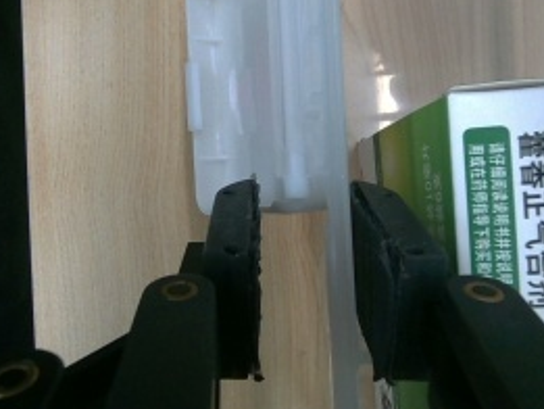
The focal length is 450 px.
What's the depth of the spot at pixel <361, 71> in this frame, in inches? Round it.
7
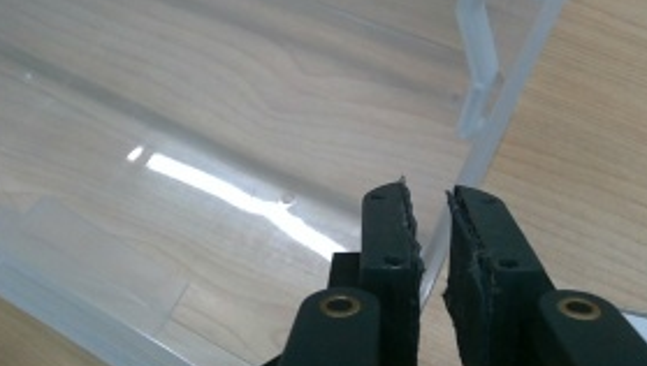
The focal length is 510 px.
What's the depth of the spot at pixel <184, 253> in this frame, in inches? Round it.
9
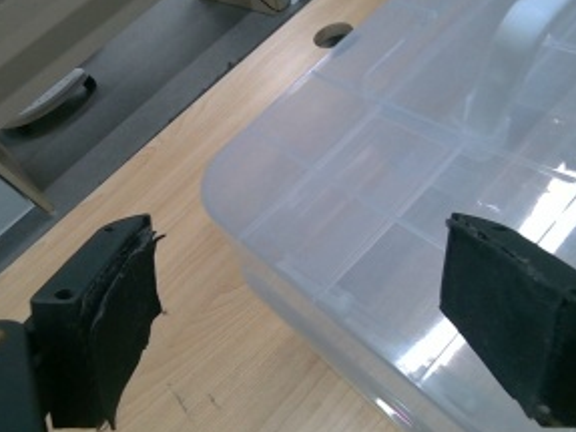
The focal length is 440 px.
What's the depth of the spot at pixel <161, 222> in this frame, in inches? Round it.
18
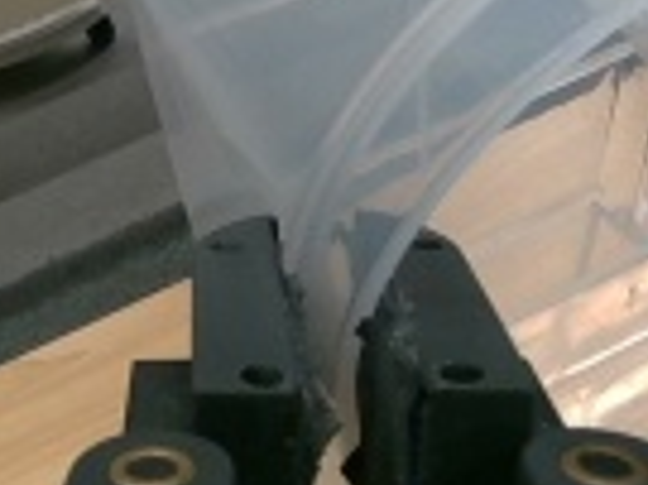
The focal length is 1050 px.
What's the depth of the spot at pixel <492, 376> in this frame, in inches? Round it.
3
